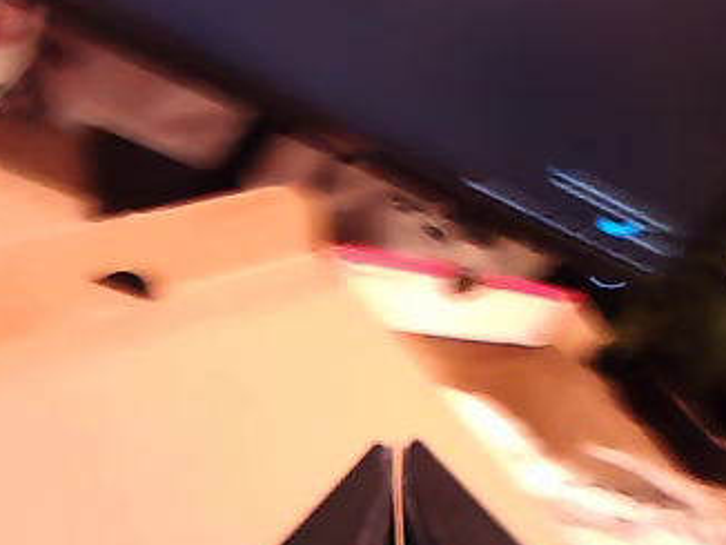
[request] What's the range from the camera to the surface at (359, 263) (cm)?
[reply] 46.3 centimetres
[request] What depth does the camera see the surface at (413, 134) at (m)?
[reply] 0.582 metres
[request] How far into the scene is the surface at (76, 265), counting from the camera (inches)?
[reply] 15.3 inches
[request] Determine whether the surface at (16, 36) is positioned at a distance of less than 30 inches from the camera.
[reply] yes
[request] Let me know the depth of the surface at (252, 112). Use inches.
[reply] 21.6 inches
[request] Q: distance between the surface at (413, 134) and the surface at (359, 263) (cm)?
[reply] 14.4 centimetres
